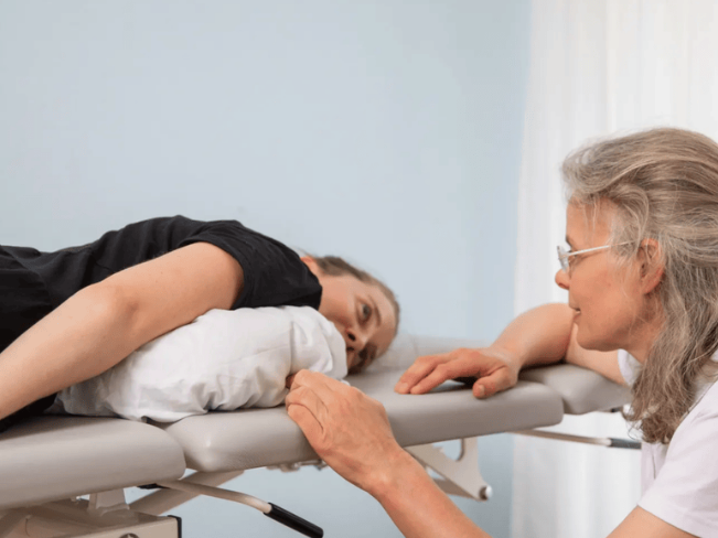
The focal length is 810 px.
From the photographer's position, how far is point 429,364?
1357mm

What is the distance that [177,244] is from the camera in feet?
4.35

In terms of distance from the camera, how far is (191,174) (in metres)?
2.61

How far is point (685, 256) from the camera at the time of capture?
1.09m

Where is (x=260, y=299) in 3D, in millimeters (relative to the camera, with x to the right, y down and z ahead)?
(-153, 47, 1268)

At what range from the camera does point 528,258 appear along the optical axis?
300 cm

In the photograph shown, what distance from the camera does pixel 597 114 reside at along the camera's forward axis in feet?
9.10

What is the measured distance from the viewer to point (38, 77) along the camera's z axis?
2394 millimetres

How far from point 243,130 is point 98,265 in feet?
4.72

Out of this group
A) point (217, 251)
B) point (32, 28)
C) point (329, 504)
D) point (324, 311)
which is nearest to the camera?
point (217, 251)

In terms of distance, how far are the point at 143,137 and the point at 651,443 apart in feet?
6.08

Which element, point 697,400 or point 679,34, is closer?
point 697,400

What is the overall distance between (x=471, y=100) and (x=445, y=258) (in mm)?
620

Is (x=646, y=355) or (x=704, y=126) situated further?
(x=704, y=126)

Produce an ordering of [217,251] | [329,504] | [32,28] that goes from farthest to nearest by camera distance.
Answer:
[329,504], [32,28], [217,251]

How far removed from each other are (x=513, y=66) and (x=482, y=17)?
0.23 metres

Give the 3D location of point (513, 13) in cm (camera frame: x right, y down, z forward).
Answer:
(61, -100, 318)

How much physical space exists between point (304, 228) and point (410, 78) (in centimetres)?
72

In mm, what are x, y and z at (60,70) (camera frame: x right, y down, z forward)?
(-888, -592, 2424)

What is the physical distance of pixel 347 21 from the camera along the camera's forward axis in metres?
2.89

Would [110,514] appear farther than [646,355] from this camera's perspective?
No

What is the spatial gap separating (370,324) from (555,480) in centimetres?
157

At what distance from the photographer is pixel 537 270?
298 centimetres
